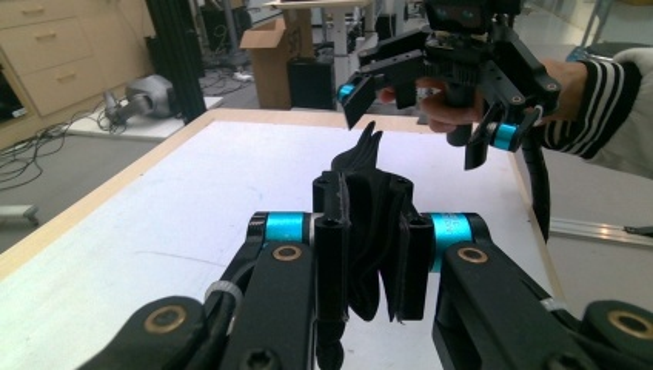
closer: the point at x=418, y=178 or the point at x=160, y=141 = the point at x=418, y=178
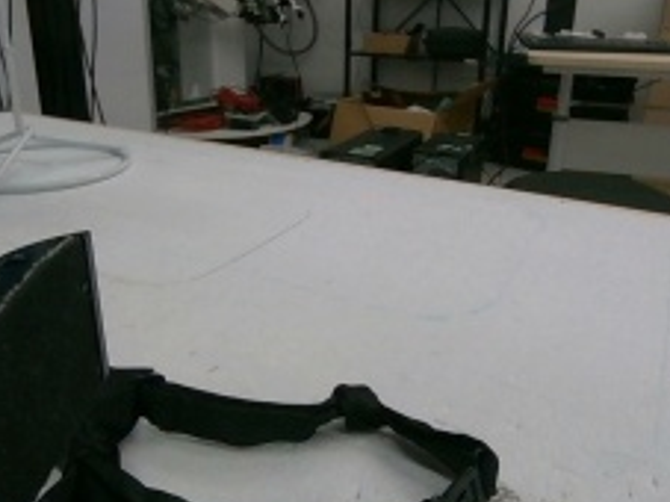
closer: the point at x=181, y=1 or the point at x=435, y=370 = the point at x=435, y=370
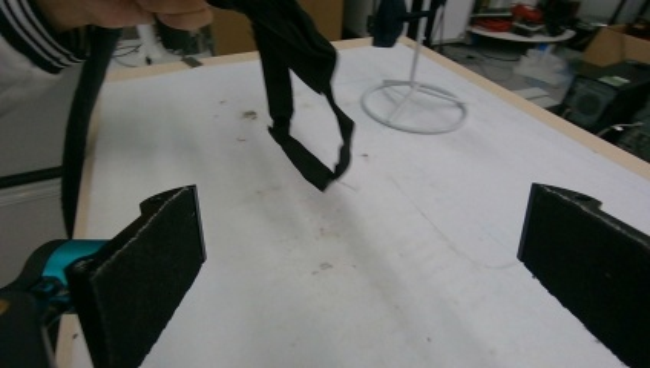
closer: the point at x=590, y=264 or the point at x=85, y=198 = the point at x=590, y=264
